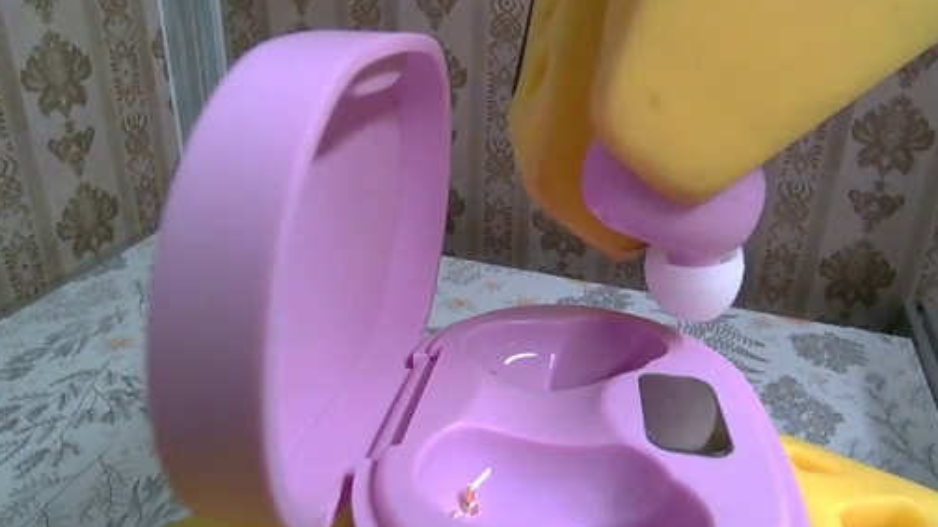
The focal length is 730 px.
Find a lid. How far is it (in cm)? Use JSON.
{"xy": [330, 241], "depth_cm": 7.6}
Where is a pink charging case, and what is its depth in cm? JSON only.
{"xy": [559, 475], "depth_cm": 6.7}
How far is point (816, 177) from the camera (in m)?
0.652
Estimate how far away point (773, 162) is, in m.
0.659
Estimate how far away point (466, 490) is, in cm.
6.6
